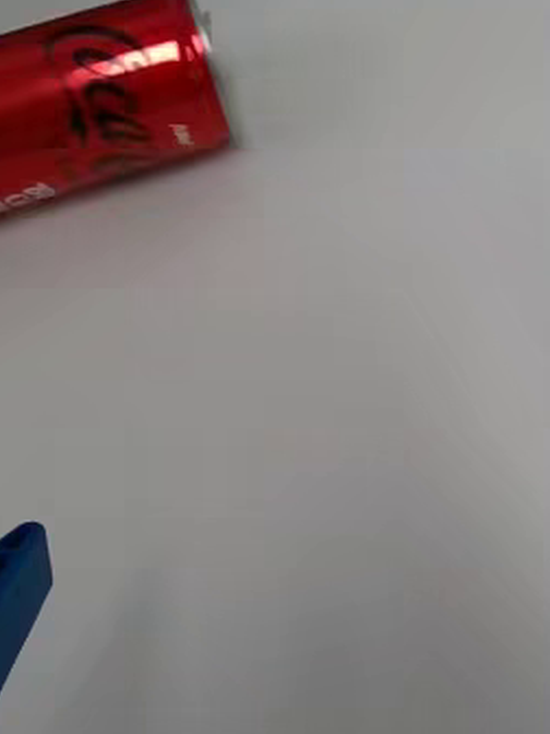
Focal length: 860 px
Depth estimate for the spot at pixel (548,226), please. A rough figure will do. Use a full sentence.
The z-distance from the camera to the spot at pixel (548,226) is 0.25 m.
What is the distance between the spot at pixel (339,706) and the spot at pixel (548,226), measured point to point? A rough figure will do. Use a full sentence.
From the spot at pixel (339,706) to the spot at pixel (548,226) it is 0.15 m.
Looking at this photo, what's the depth of the spot at pixel (328,346)? A rough figure will do. Use a full sentence.
Seen from the camera, the spot at pixel (328,346) lies at a depth of 0.24 m.
Relative to the spot at pixel (339,706), how far back does the spot at pixel (169,247) sit? A rough figure will do. Use a full sentence.
Relative to the camera, the spot at pixel (169,247) is deeper than the spot at pixel (339,706) by 0.08 m.
Depth of the spot at pixel (498,149) from the viewer? A rough figure will do. Use a full sentence.
Looking through the camera, the spot at pixel (498,149) is about 0.27 m away.
From this vantage point, how far off is the spot at pixel (487,448)? A rough figure will do. Answer in a sentence.
The camera's distance to the spot at pixel (487,448) comes out to 0.21 m.
